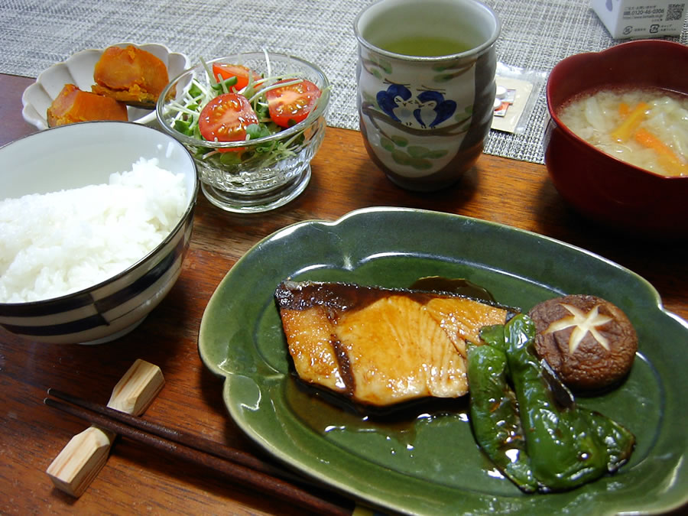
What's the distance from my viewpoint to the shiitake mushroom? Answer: Around 346 millimetres.
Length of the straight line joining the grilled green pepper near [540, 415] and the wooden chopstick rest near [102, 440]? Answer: Around 196 millimetres.
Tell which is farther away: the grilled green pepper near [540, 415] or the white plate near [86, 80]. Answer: The white plate.
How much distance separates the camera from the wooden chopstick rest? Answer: Around 345 millimetres.
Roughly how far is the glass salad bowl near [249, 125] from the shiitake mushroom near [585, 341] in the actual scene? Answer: Around 218 millimetres.
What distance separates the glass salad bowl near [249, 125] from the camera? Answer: Around 434 millimetres.
